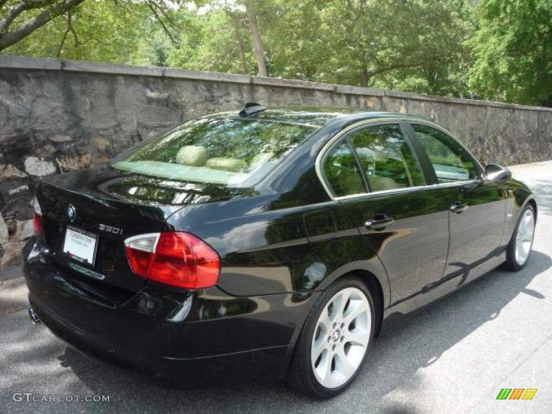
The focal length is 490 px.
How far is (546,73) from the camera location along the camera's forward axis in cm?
2495

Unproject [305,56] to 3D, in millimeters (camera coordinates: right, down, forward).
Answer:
(1584, -8122, 26156)

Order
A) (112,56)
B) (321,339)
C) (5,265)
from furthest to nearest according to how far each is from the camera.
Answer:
(112,56) > (5,265) > (321,339)

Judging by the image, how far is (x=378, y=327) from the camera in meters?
2.91

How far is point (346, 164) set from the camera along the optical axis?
2.77 m

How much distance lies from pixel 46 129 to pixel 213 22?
24908 millimetres

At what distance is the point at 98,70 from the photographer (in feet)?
17.0

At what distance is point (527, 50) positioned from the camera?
24.5 m

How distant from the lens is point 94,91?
204 inches

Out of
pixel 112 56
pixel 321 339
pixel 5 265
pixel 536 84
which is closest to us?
pixel 321 339

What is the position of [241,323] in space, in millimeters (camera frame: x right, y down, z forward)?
(-151, 508, 2113)

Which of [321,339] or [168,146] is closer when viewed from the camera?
[321,339]

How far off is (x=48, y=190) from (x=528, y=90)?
27.9m

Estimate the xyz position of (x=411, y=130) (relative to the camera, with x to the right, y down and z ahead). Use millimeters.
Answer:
(940, -535, 3377)

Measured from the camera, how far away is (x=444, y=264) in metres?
3.37

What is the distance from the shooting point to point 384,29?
79.9 feet

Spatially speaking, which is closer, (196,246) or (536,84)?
(196,246)

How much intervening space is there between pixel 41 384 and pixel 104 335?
77cm

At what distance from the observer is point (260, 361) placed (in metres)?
2.23

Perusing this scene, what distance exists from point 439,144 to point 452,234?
75cm

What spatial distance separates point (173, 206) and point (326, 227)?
0.79 meters

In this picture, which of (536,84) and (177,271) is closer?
(177,271)

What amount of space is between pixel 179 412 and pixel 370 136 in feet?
6.29
